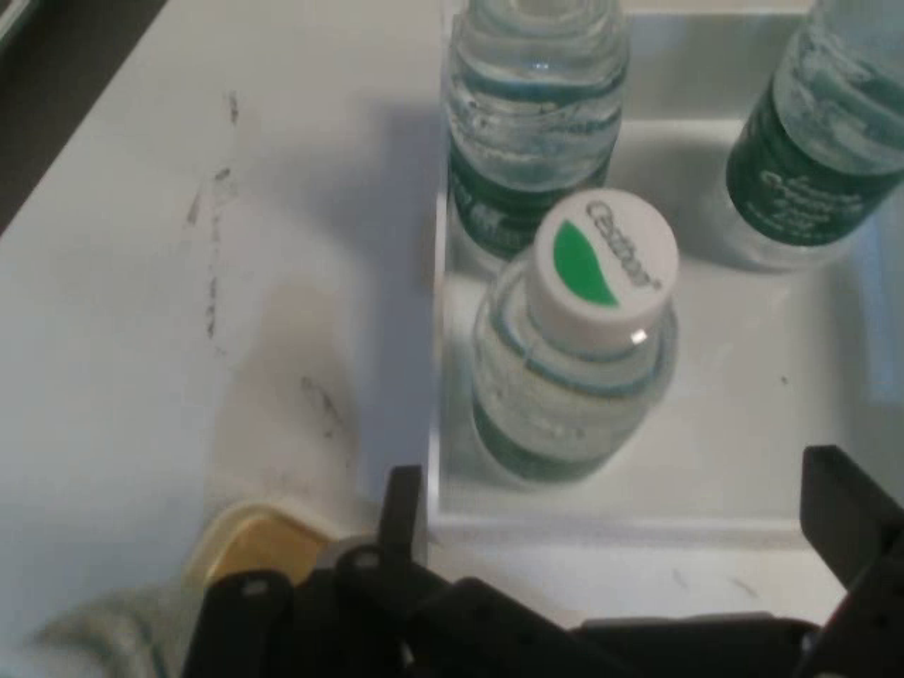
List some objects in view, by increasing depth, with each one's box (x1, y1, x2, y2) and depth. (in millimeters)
- clear plastic water bottle: [473, 189, 678, 482]; 199 mm
- clear plastic water bottle: [445, 0, 629, 258]; 255 mm
- clear plastic water bottle: [725, 0, 904, 270]; 289 mm
- clear plastic water bottle: [0, 585, 203, 678]; 339 mm
- white tray: [428, 13, 904, 547]; 367 mm

